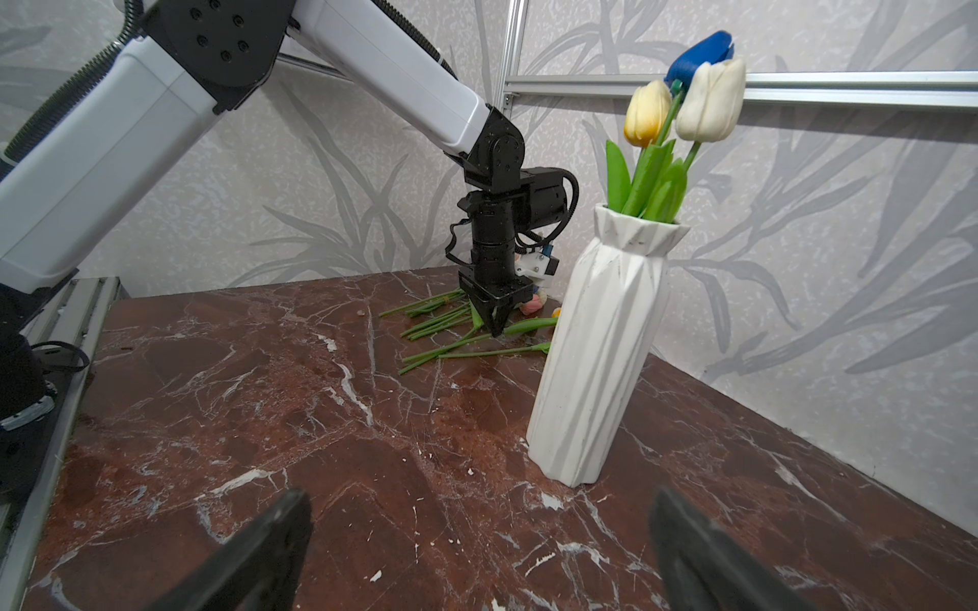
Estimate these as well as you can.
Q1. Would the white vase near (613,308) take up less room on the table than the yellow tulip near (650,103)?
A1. no

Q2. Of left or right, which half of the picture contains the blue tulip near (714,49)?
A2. right

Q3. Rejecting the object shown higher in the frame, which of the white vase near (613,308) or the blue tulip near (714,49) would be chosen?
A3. the white vase

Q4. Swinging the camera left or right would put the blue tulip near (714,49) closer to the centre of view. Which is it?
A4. right

